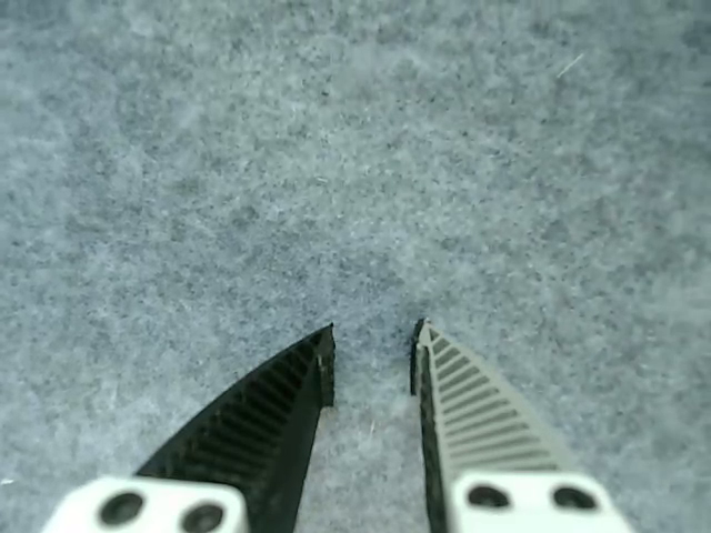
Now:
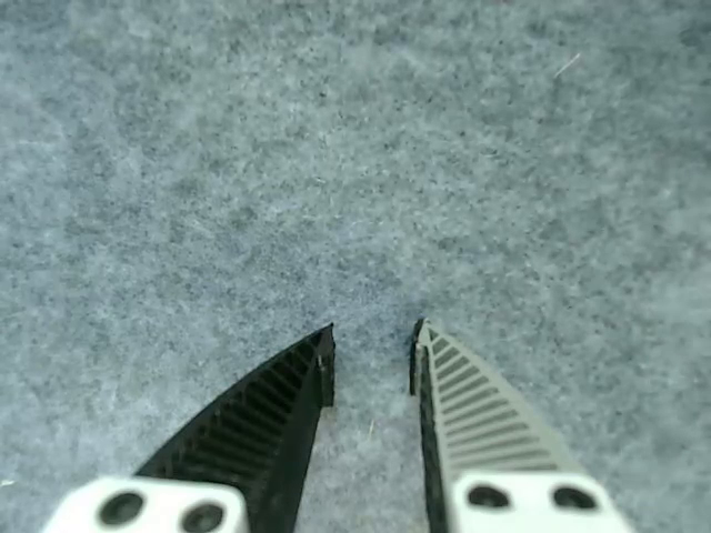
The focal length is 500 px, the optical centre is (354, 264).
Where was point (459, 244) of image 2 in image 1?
[461, 244]
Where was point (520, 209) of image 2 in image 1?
[522, 209]
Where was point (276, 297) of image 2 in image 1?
[277, 296]
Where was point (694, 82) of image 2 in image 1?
[697, 83]
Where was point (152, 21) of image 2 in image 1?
[154, 19]
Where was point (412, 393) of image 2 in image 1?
[413, 393]
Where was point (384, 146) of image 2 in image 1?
[387, 145]
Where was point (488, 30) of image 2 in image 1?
[491, 30]
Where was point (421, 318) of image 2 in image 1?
[422, 318]
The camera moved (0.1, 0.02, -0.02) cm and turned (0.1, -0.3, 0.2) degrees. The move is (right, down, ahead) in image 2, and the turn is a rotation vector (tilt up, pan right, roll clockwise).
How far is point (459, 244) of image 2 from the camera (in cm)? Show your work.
In image 1: (461, 244)
Lens distortion: small
Corrected for the turn = (461, 244) rotated by (-0.1, 0.3, -0.2) degrees = (464, 244)
Shift in x = 464 - 459 = 5 px, too small to triangulate
Estimated depth ~ 12.0 cm
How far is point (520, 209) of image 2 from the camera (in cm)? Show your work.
In image 1: (522, 209)
Lens distortion: small
Corrected for the turn = (522, 209) rotated by (-0.1, 0.3, -0.2) degrees = (525, 209)
Shift in x = 525 - 520 = 5 px, too small to triangulate
Estimated depth ~ 11.8 cm
